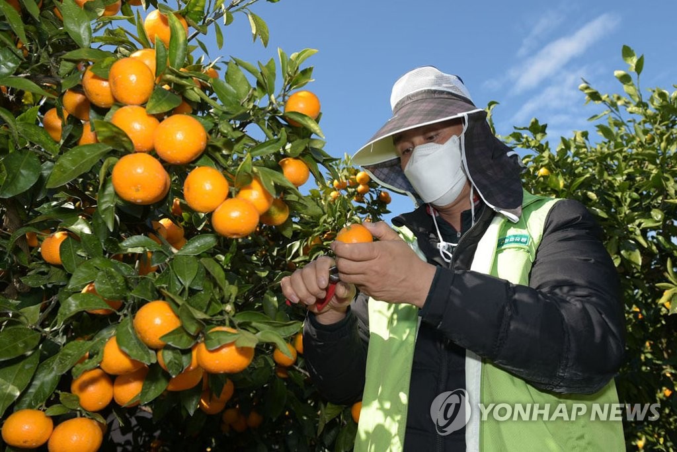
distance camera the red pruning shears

148 cm.

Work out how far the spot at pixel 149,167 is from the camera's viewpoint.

113 cm.

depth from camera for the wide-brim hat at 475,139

164 cm.

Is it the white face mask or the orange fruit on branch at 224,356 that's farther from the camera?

The white face mask.

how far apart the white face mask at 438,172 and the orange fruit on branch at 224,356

67 cm.

